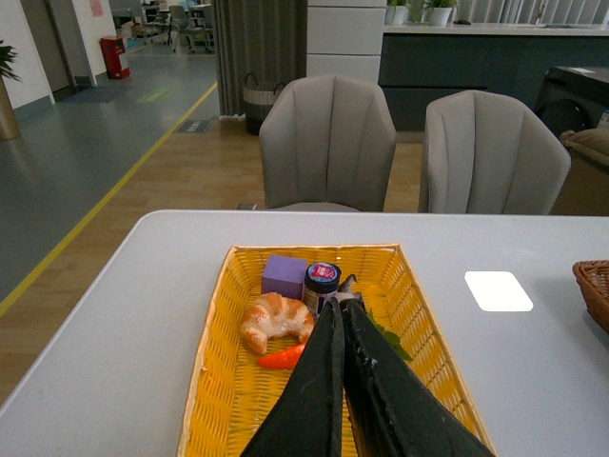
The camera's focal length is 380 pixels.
### Identify whichever of the spot at pixel 327,132 and the spot at pixel 535,306 lies farther from the camera. Answer in JSON.
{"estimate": "spot at pixel 327,132"}

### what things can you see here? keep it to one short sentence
i can see a white table, a yellow tray with a croissant, a carrot, a purple block and a jar in it, a white square, part of a brown basket, and some grey chairs.

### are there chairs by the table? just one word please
yes

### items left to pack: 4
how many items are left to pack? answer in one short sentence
there are 4 items left to pack.

### How far would I have to move to get from the spot at pixel 535,306 to the yellow tray @ 214,382 in a straight line, in centimeters? Answer in JSON.
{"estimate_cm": 50.2}

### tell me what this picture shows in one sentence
a dark gripper reaches over a yellow tray of assorted items on a white table, with grey chairs and an indoor room behind it.

### Which of the spot at pixel 321,163 and the yellow tray @ 214,382 is the camera farther from? Answer in JSON.
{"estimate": "spot at pixel 321,163"}

